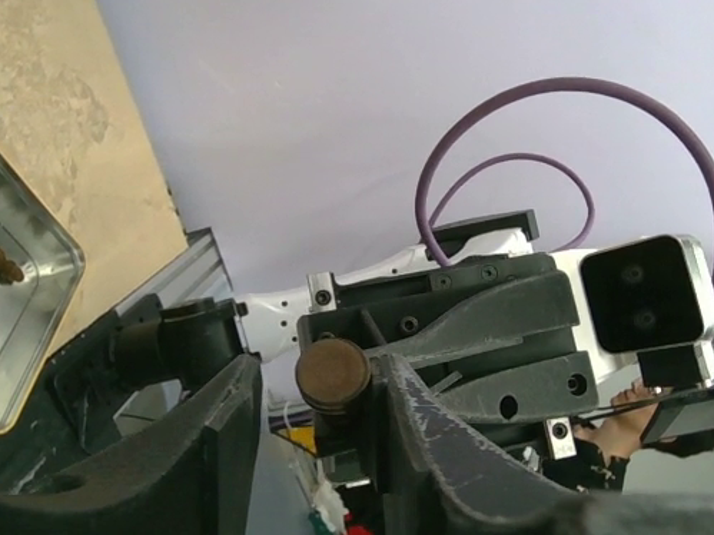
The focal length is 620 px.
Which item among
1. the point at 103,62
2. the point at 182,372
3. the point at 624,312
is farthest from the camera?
the point at 103,62

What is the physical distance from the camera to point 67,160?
0.623 metres

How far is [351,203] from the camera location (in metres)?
0.833

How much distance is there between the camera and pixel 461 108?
2.518 ft

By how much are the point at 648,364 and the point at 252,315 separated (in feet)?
1.266

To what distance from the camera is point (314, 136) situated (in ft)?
2.654

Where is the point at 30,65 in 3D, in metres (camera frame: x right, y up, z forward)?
(-0.322, 0.200, 0.599)

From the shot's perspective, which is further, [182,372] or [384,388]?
[182,372]

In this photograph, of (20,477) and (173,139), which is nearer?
(20,477)

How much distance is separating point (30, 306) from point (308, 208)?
1.331 feet

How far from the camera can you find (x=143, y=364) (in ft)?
1.940

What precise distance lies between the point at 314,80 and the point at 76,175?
31.4 cm

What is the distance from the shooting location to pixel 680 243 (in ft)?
0.748

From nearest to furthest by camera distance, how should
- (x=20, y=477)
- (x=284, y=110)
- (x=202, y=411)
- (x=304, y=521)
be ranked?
1. (x=202, y=411)
2. (x=20, y=477)
3. (x=284, y=110)
4. (x=304, y=521)

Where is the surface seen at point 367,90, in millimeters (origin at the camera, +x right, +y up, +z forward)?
(12, 224, 777)

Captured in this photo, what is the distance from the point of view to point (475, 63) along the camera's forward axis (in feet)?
2.450

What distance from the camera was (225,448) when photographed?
0.355ft

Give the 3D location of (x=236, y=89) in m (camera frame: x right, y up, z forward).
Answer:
(-0.158, 0.234, 0.802)

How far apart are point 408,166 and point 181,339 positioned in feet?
1.268

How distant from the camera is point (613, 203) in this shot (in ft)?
2.568

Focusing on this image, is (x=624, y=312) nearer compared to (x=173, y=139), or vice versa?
(x=624, y=312)

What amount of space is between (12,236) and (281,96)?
39.4 centimetres

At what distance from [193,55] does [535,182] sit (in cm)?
47.5
